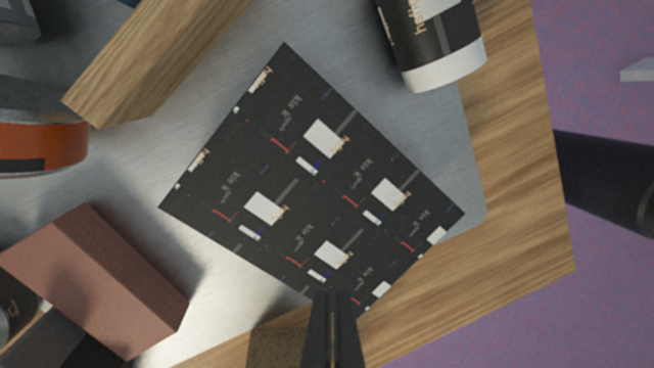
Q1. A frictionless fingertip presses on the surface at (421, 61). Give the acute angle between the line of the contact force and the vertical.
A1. 51°.

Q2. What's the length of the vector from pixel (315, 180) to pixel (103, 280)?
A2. 16.9 cm.

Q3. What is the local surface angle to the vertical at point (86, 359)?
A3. 0°.

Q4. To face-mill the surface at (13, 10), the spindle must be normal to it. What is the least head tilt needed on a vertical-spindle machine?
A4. 89°.

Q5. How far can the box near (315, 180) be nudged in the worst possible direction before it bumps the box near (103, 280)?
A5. 7.2 cm.

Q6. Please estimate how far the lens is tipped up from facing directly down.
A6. 21°.

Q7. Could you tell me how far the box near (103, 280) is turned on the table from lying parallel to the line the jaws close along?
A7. 60°.

